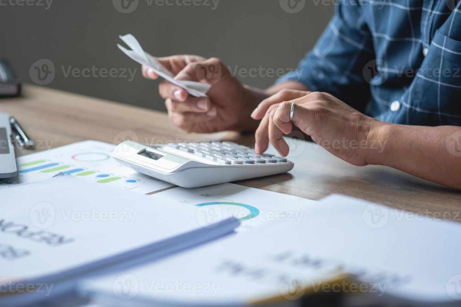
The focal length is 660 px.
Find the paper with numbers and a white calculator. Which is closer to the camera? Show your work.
Paper with numbers: pixel (160, 68), depth ≈ 79.0 cm
White calculator: pixel (199, 163), depth ≈ 60.4 cm
Compare the depths: 60.4 < 79.0
Closer: white calculator
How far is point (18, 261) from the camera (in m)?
0.447
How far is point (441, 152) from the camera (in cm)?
63.7
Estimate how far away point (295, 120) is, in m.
0.670
